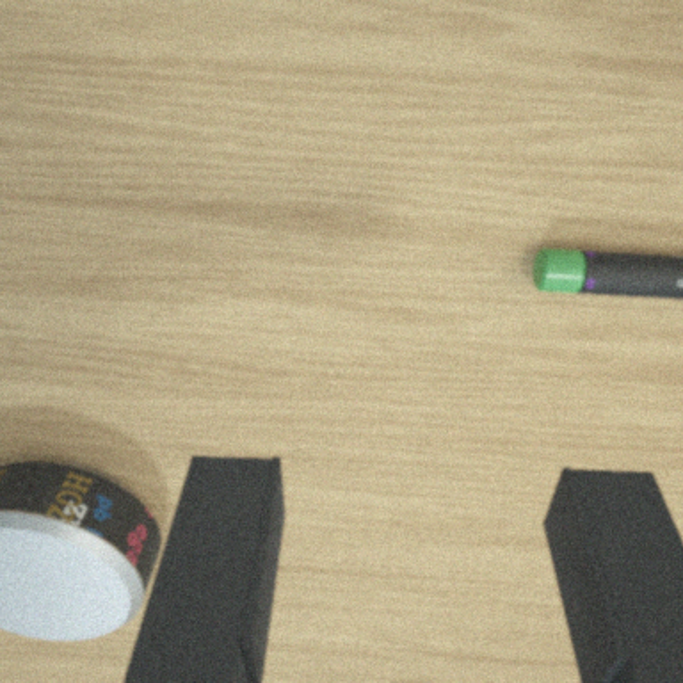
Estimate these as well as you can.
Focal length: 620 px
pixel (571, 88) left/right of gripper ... Right.
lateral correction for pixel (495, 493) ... 4.6 cm right.
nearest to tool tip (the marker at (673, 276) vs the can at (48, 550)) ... The marker.
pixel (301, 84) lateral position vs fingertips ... 2.8 cm left.
